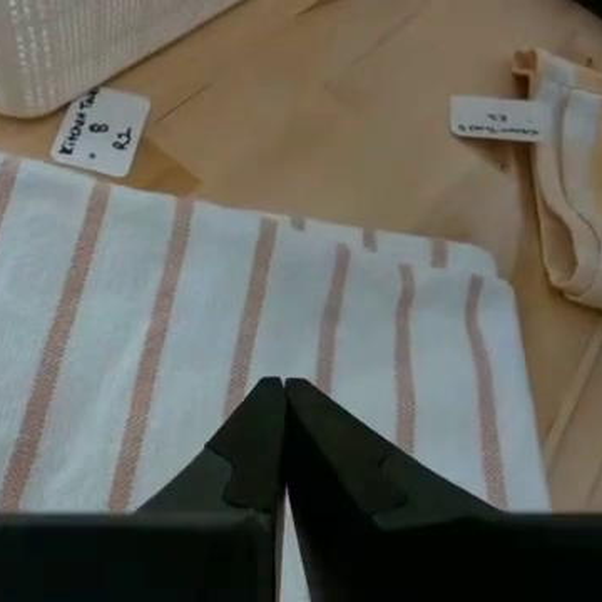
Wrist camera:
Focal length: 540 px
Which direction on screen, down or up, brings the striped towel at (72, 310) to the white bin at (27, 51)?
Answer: up
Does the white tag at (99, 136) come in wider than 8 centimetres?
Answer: no
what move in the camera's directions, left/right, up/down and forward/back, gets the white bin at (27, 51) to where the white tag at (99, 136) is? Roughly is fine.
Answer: right by 2 centimetres / down by 2 centimetres / forward by 4 centimetres
